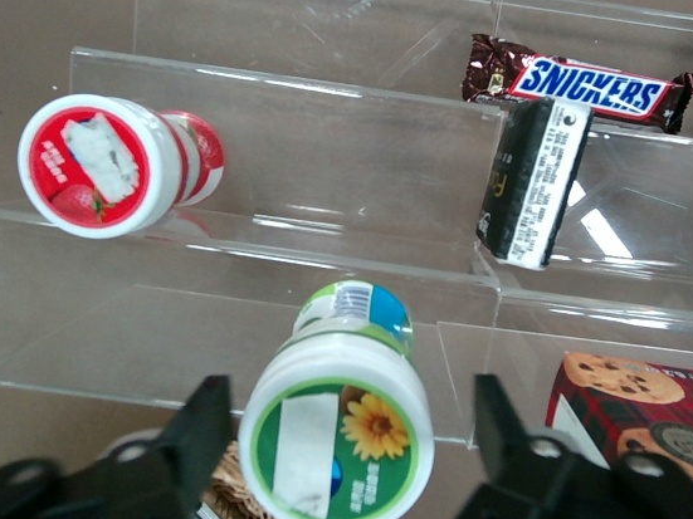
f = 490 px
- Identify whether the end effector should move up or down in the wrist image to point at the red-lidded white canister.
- up
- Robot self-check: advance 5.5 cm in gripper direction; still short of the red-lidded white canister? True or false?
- false
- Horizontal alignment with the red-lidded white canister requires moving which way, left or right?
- left
